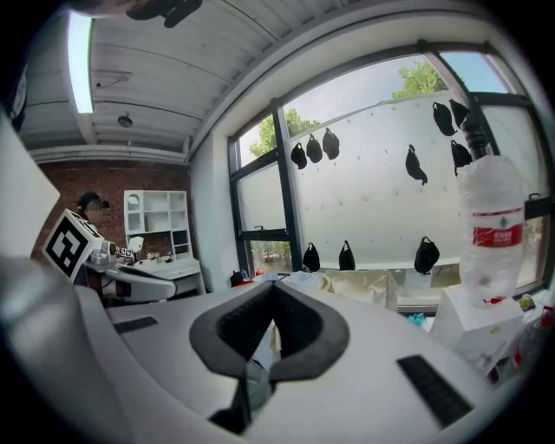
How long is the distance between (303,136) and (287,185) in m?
0.503

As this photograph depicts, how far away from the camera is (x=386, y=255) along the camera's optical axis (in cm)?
76.2

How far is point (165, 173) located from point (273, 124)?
2.139 m

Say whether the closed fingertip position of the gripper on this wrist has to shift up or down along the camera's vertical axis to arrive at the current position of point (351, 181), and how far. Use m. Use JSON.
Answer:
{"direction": "up", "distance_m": 0.340}

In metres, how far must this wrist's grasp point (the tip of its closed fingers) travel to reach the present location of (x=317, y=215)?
1.064

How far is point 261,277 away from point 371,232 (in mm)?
861

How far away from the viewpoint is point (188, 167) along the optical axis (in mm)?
2281

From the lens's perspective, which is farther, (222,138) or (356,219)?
(222,138)

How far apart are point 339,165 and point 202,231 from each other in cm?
204.5

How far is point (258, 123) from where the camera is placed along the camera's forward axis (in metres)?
1.462

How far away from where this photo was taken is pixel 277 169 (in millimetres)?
1312

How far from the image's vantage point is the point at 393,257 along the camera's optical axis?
2.390 ft

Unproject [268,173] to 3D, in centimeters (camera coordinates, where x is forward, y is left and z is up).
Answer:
(139.4, 7.3, 51.1)

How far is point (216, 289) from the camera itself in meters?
1.780

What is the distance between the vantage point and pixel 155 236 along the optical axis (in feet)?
5.519

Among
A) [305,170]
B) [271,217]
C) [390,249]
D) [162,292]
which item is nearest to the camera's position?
[162,292]

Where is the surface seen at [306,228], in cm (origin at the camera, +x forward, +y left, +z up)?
(118.0, -28.9, -8.4)

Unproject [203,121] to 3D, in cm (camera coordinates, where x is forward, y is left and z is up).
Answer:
(157.3, 108.8, 148.4)

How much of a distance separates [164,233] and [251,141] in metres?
1.986

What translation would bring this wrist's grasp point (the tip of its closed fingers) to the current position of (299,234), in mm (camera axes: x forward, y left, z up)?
(1070, -231, -86)

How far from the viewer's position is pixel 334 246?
1.020 meters

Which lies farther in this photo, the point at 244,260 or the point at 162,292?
the point at 244,260

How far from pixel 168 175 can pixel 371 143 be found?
2.960 m

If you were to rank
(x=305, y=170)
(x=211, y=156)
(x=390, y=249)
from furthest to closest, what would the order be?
(x=211, y=156)
(x=305, y=170)
(x=390, y=249)

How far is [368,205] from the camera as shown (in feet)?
2.718

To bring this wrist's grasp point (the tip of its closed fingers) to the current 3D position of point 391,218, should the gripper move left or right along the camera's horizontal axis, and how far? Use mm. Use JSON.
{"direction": "right", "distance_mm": 815}
